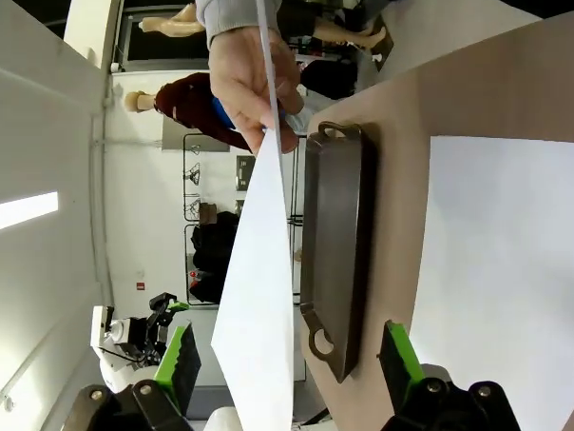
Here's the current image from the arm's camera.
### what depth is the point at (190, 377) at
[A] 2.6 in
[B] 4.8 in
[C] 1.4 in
[B]

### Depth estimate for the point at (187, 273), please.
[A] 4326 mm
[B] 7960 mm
[A]

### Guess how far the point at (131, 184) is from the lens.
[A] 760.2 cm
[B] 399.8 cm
[B]

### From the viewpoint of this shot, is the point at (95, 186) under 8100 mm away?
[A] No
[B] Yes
[B]

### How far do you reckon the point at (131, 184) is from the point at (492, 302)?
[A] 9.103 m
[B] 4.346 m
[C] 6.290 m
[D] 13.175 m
[B]

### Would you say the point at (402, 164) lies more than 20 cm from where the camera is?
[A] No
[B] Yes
[B]

